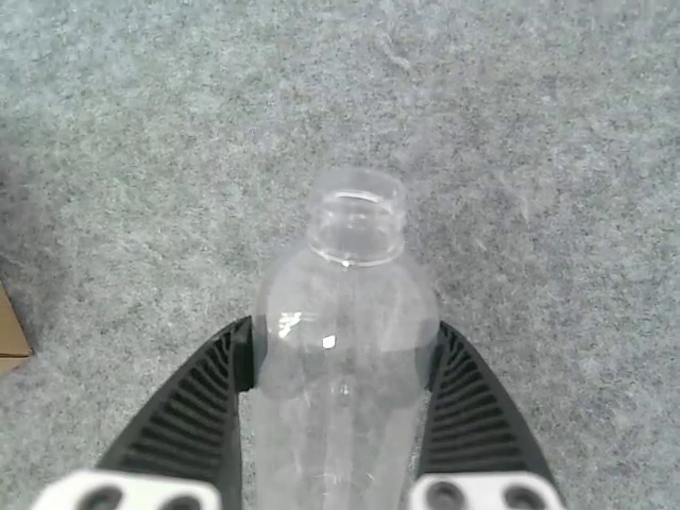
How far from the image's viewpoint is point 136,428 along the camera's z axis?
3.46 inches

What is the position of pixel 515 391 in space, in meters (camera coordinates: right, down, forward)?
(0.072, 0.059, 0.210)

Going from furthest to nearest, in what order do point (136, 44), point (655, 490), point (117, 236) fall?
point (136, 44), point (117, 236), point (655, 490)

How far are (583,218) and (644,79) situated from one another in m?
0.08

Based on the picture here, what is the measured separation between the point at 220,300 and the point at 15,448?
4.30 inches

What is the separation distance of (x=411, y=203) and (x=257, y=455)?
0.13 metres

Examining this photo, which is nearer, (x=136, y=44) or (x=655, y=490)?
(x=655, y=490)

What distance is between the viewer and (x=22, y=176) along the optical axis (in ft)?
0.79

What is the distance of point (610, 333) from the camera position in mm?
215

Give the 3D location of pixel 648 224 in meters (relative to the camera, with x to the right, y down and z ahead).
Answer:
(0.140, -0.015, 0.226)

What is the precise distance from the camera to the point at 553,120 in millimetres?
241

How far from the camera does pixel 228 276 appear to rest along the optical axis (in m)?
0.23

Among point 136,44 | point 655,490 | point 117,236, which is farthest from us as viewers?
point 136,44

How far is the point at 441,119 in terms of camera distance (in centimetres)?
24.3

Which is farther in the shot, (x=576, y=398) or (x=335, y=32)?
(x=335, y=32)

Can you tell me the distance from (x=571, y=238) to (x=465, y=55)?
0.11 m

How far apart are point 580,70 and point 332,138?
0.13 m

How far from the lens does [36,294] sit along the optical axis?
226mm

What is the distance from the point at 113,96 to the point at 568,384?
264 mm

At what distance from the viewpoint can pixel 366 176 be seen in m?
0.24

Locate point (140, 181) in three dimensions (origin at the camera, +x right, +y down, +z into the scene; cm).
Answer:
(-10.4, -3.7, 23.9)

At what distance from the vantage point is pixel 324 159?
239 millimetres
